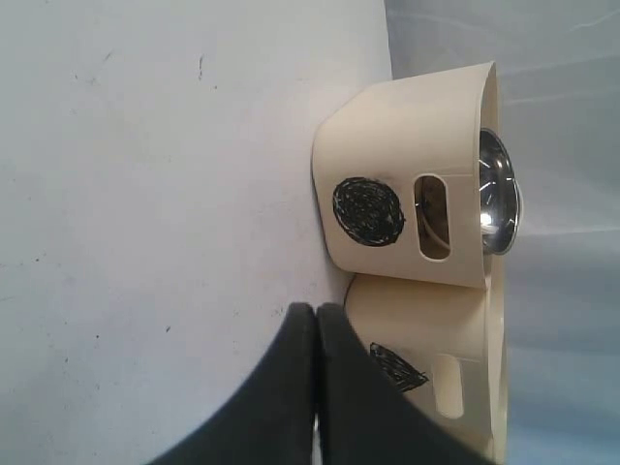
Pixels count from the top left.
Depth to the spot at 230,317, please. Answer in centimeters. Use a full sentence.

The spot at 230,317 is at a depth of 30.8 centimeters.

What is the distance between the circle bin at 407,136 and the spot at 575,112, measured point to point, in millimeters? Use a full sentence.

From the circle bin at 407,136 to the spot at 575,112 it is 427 millimeters.

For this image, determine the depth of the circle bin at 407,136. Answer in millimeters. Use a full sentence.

Seen from the camera, the circle bin at 407,136 lies at a depth of 376 millimeters.

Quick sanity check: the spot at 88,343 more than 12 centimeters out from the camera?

yes

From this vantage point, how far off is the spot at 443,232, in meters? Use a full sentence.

The distance between the lens and the spot at 443,232 is 0.394 meters.

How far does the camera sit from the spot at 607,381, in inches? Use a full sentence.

The camera is separated from the spot at 607,381 by 31.9 inches.

